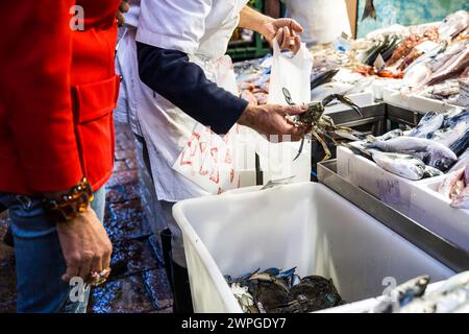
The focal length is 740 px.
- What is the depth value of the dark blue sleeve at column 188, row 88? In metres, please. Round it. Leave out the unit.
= 1.79
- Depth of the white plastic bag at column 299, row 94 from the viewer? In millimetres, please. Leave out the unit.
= 2053
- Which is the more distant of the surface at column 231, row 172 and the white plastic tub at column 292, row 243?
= surface at column 231, row 172
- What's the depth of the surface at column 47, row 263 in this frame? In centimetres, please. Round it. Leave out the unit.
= 144
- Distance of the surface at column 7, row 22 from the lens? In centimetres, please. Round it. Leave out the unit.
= 126
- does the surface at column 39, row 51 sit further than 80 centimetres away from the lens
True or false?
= true
